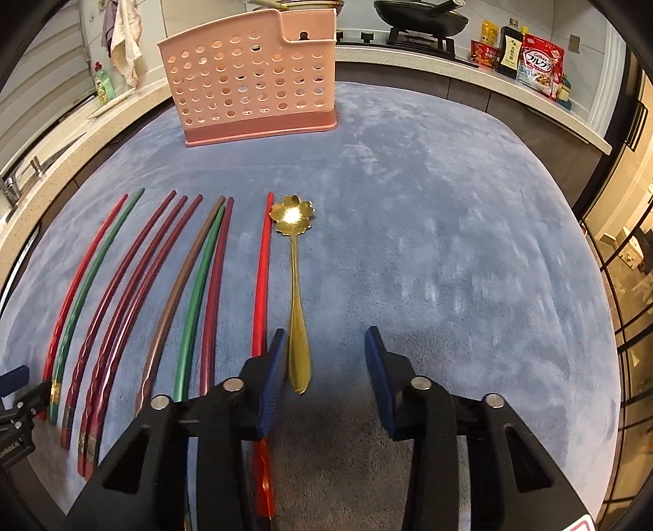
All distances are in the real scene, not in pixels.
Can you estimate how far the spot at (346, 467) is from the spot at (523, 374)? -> ~10.9 cm
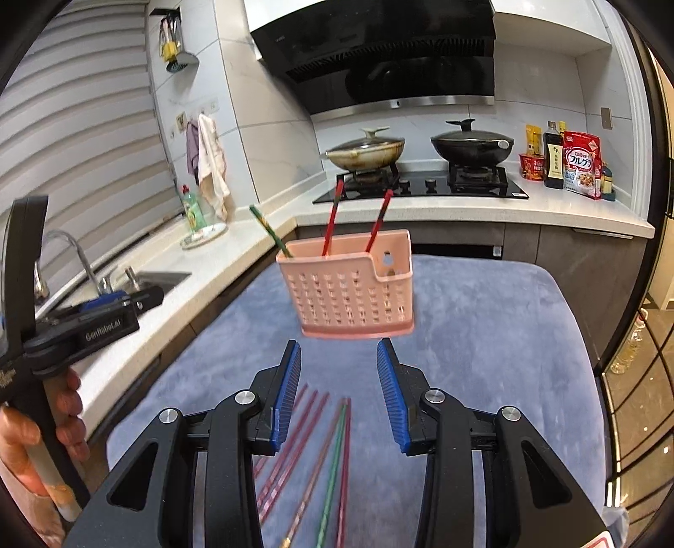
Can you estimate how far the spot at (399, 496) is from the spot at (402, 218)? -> ~68.9 cm
